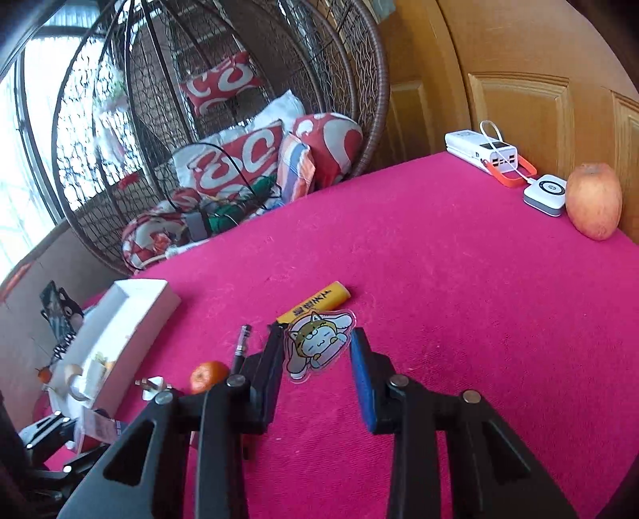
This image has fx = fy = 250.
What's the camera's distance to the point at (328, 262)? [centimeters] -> 27.5 centimeters
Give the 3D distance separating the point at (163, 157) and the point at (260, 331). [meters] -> 0.978 meters
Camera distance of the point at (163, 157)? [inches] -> 31.7 inches
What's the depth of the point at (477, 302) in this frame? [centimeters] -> 16.6 centimeters
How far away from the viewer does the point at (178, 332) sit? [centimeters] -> 27.7 centimeters
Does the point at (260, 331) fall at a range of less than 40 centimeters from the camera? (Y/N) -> Y
